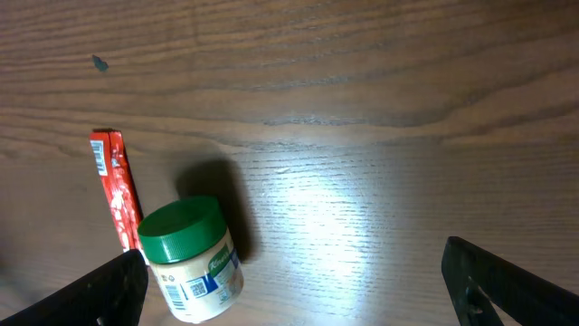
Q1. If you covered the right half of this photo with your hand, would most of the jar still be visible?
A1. Yes.

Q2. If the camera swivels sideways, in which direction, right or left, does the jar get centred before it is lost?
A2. Left.

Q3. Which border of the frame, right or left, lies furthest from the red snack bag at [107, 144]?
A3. Right.

